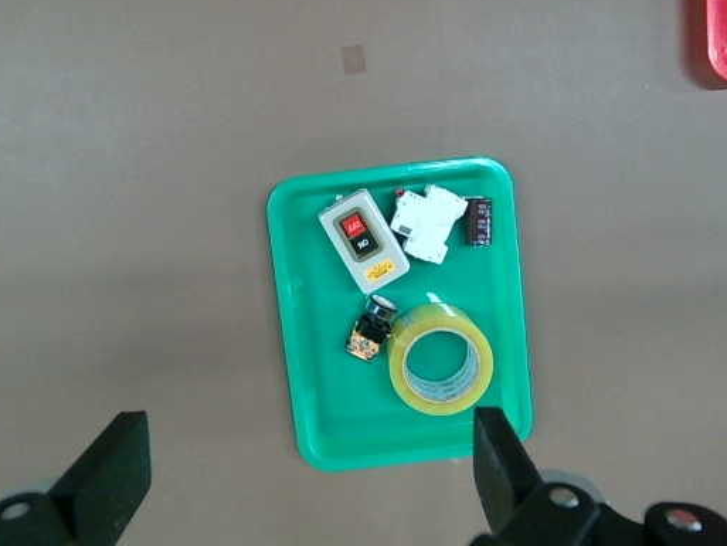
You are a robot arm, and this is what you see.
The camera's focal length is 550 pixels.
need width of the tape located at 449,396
11.0 centimetres
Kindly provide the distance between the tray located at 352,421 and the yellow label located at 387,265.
20.3 centimetres
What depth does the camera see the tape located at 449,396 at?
59.3 centimetres
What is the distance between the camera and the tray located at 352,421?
63.7 centimetres
